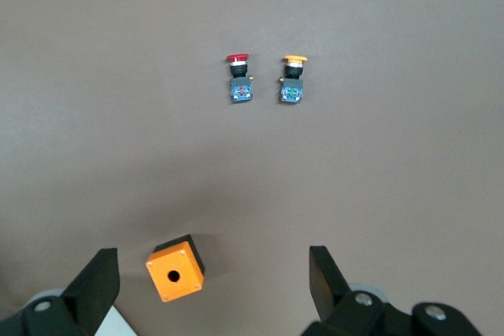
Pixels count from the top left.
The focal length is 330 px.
1. The orange box at <175, 269> sideways from the fingers: how far? Report lengths in metres. Digits only. Count left as positive.
0.086
2. To point my fingers straight at the orange box at <175, 269>, up or down in my image?
down
